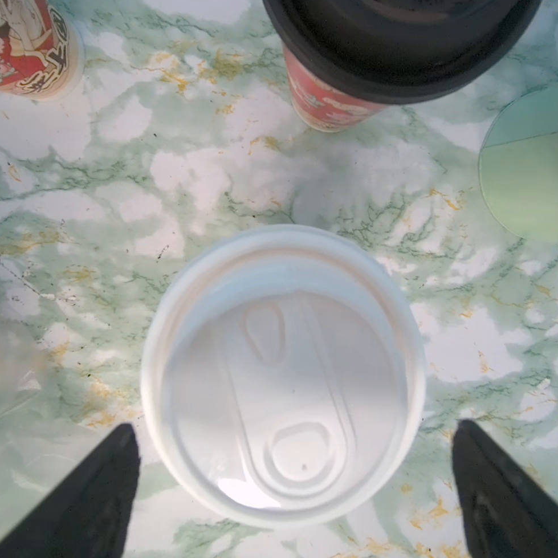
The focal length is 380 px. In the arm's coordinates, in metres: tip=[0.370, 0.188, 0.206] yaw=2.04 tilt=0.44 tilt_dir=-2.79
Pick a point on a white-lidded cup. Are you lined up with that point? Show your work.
White-lidded cup: at (322, 444)
Where the gripper would land: (271, 292)
Offset right in the image ≈ 0.013 m
Offset up in the image ≈ -0.012 m
Image right, in the arm's axes = (cos(yaw), sin(yaw)) = (cos(2.04), sin(2.04)) = (-0.452, 0.892)
Image up, in the arm's axes = (-sin(yaw), cos(yaw)) = (-0.892, -0.452)
Move = offset right × image right + offset up × image up = 0.013 × (-0.452, 0.892) + (-0.012) × (-0.892, -0.452) = (0.005, 0.017) m
New position = tip + move = (0.370, 0.188) + (0.005, 0.017) = (0.375, 0.205) m
Distance to move = √(0.005² + 0.017²) = 0.018 m
Lined up (within 0.02 m)? 0.018 < 0.02, so yes
